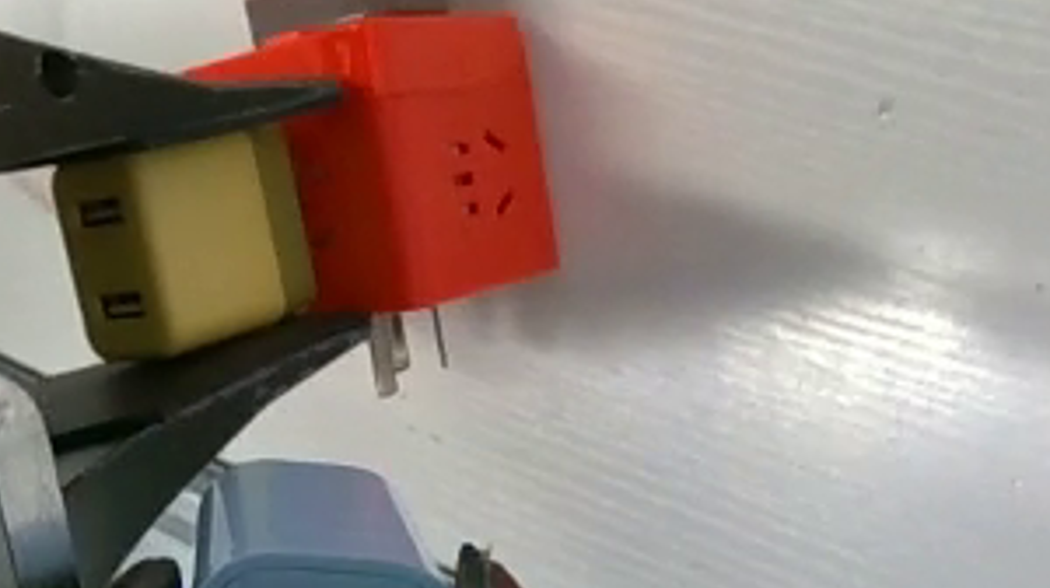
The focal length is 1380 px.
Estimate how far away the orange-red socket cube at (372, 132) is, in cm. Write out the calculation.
Real span ≈ 5.8 cm
Edges: (352, 21), (406, 310)
Span in pixels = √((406 - 352)² + (310 - 21)²) = 294 px
Depth = focal length × real span / span in pixels = 1380 × 5.8 / 294 = 27.2 cm
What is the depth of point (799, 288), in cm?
28.7
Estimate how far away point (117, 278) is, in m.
0.255
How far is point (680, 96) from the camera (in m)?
0.294
